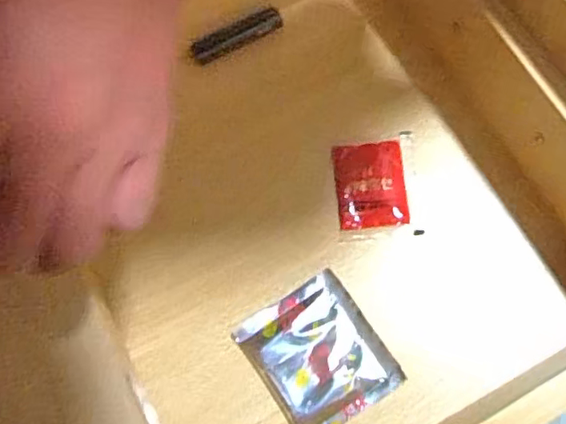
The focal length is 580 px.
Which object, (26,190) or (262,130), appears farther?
(262,130)

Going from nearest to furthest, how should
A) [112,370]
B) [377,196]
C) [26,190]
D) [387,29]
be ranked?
[26,190] → [112,370] → [377,196] → [387,29]

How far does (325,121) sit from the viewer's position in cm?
43.5

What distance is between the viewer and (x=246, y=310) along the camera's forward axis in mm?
395

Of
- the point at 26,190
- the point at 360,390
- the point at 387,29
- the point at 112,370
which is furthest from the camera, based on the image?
the point at 387,29

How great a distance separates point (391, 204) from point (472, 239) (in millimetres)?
74

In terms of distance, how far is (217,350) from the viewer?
15.32 inches

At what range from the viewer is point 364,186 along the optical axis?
0.409 metres

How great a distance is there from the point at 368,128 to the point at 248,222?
0.112 metres

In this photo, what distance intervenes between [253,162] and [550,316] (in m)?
0.235

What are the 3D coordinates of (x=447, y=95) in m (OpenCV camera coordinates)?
(0.120, -0.085, 0.421)

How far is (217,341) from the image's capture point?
39.1cm

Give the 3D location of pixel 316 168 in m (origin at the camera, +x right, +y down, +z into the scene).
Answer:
(0.025, -0.032, 0.423)

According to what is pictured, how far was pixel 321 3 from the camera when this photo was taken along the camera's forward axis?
46.3 centimetres

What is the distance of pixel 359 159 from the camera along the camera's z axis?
1.368 feet

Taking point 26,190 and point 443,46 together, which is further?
point 443,46

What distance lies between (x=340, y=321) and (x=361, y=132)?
5.49 inches

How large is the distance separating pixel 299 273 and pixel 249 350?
62 millimetres

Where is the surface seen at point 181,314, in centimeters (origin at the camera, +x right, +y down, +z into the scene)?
(-6.9, 7.0, 39.7)

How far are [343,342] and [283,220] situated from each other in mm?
96

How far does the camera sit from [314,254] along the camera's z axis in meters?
0.403

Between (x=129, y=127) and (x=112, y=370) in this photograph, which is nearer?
(x=129, y=127)

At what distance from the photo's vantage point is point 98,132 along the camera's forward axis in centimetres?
19.0
